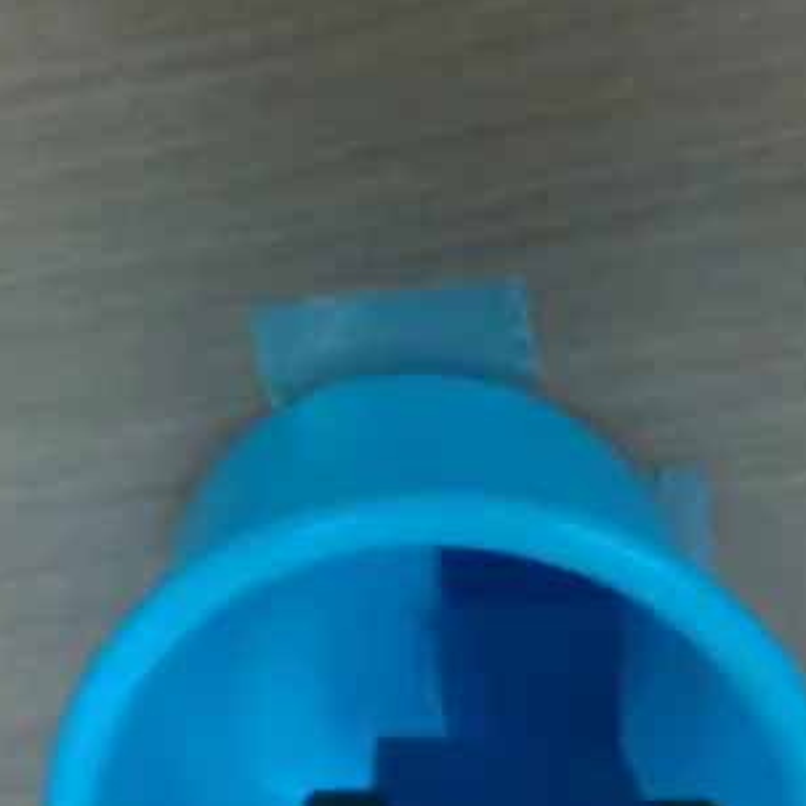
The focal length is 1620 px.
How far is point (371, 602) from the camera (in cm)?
27.5
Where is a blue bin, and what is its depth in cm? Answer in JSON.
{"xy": [254, 679], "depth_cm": 28.0}
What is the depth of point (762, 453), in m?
0.262
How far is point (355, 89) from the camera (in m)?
0.251
